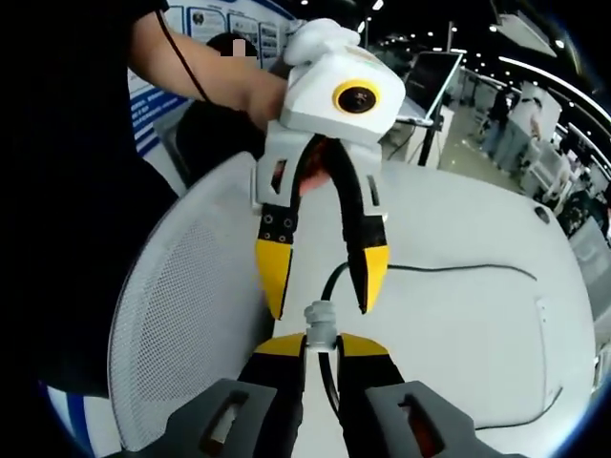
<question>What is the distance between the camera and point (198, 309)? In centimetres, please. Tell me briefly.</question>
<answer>Its depth is about 21.0 cm.</answer>
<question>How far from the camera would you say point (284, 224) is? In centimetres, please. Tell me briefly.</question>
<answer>Close to 12.6 cm.</answer>
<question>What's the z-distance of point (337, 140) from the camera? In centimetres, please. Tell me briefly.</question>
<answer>It's roughly 14.3 cm from the lens.</answer>
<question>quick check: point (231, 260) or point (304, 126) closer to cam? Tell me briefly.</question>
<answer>Pretty sure it's point (304, 126).</answer>
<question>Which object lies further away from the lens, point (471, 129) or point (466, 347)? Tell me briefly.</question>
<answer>Point (471, 129) is farther.</answer>
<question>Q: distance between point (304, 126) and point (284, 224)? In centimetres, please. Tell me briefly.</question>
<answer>My estimate is 6.8 cm.</answer>
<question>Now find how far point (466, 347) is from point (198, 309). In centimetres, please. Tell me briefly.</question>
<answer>About 39.7 cm.</answer>
